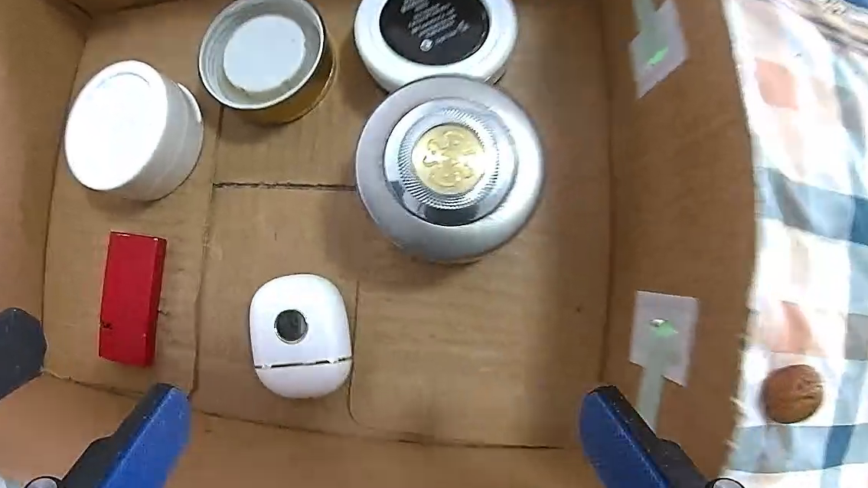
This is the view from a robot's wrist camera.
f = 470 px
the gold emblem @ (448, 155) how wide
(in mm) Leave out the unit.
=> 25
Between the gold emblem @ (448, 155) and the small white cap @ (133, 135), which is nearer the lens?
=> gold emblem
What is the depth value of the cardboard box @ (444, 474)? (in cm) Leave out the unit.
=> 17.8
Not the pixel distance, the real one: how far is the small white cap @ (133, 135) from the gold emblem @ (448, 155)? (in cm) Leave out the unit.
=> 14.5
